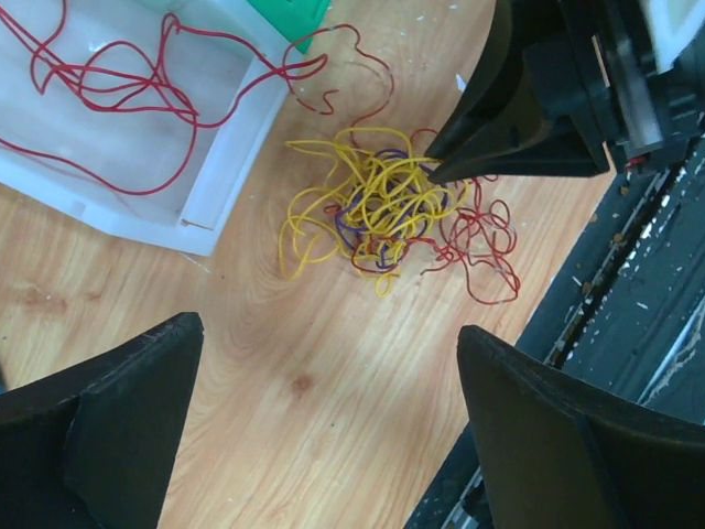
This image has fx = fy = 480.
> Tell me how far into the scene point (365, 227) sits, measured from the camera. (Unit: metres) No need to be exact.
0.29 m
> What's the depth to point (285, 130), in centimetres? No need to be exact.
28 cm
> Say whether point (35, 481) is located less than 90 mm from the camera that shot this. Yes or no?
yes
